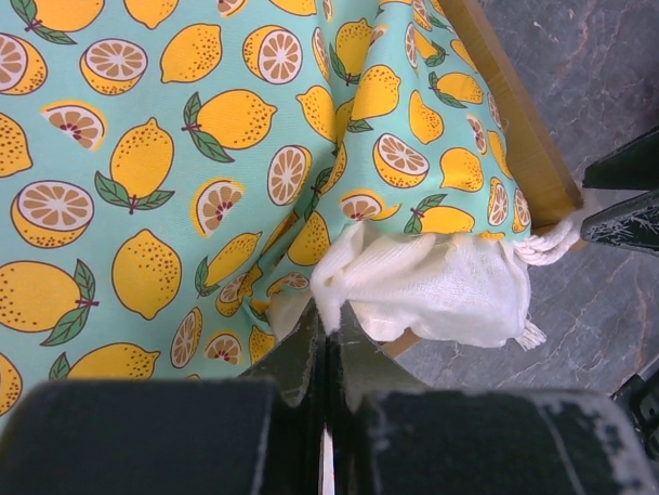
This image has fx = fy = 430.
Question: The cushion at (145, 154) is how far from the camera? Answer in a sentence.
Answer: The cushion at (145, 154) sits 0.150 meters from the camera.

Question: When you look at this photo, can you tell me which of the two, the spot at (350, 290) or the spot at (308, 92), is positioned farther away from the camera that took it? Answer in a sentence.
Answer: Of the spot at (350, 290) and the spot at (308, 92), the one with the larger depth is the spot at (308, 92).

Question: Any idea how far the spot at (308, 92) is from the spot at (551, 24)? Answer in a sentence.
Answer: Measured point to point, the spot at (308, 92) and the spot at (551, 24) are 0.362 meters apart.

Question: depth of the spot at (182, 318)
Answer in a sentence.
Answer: From the look of it, the spot at (182, 318) is 0.156 meters from the camera.

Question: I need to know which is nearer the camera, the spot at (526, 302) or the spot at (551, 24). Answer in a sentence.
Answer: Checking the spot at (526, 302) against the spot at (551, 24), the one with less depth is the spot at (526, 302).

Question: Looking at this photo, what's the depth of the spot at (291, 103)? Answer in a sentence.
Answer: The spot at (291, 103) sits 0.164 meters from the camera.

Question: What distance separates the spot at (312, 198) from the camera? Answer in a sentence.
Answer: In camera coordinates, the spot at (312, 198) has a depth of 0.176 meters.

